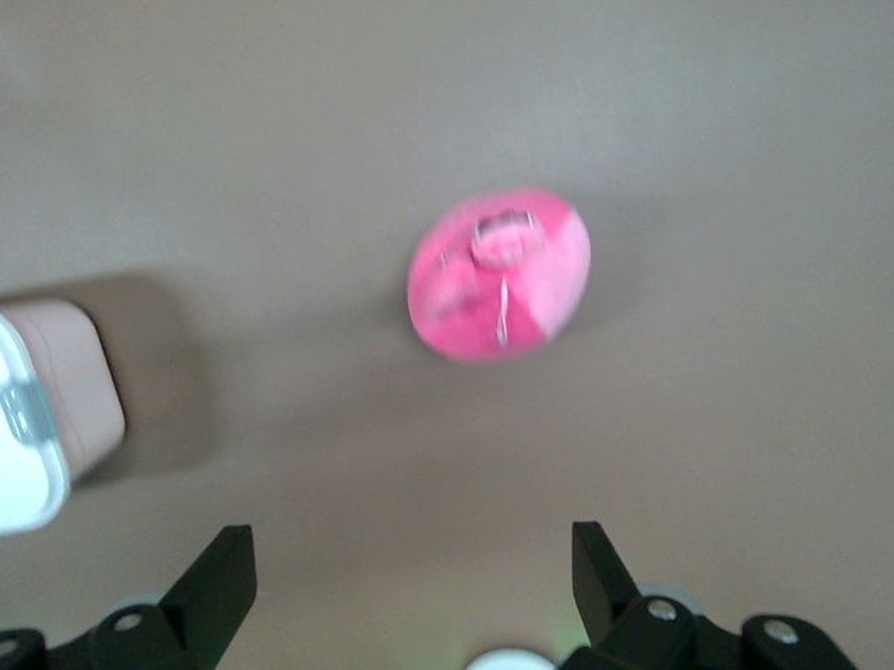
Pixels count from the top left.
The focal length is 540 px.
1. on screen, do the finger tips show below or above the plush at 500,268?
Below.
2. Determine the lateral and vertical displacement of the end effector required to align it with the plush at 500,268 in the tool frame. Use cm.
Right: 5.4 cm; up: 8.3 cm.
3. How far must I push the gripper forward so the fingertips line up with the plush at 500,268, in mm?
284 mm.
